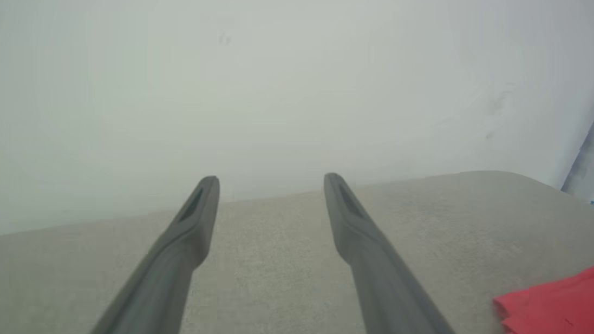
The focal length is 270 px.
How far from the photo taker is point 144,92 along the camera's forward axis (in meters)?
0.47

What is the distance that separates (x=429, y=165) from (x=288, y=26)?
1.746ft

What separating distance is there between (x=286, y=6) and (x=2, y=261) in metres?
0.57

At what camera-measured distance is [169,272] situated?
65 millimetres

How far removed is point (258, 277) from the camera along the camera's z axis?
286 millimetres

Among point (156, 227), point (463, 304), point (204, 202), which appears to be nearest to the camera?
point (204, 202)

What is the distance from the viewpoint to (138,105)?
47.5cm

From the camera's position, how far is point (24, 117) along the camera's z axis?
425 millimetres

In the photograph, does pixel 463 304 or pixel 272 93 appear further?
pixel 272 93

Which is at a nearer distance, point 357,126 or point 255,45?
point 255,45

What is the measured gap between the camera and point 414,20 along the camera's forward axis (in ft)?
1.88

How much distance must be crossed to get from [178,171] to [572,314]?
593 mm

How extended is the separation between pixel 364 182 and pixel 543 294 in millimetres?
465

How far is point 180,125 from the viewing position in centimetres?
51.1

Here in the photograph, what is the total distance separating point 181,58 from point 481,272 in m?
0.55

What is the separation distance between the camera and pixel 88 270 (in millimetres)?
288

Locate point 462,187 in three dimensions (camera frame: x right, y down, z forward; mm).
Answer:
(309, 37, 507)

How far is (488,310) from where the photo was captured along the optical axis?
0.26m

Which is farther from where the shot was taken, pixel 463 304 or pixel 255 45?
pixel 255 45

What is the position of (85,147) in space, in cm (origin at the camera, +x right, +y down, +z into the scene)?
(-39.8, -3.7, 47.5)

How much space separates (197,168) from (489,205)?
541 millimetres

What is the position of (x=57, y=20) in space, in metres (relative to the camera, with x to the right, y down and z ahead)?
(-0.384, -0.236, 0.389)

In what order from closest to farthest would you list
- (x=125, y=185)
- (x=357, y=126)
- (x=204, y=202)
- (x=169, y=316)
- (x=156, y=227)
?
1. (x=169, y=316)
2. (x=204, y=202)
3. (x=156, y=227)
4. (x=125, y=185)
5. (x=357, y=126)
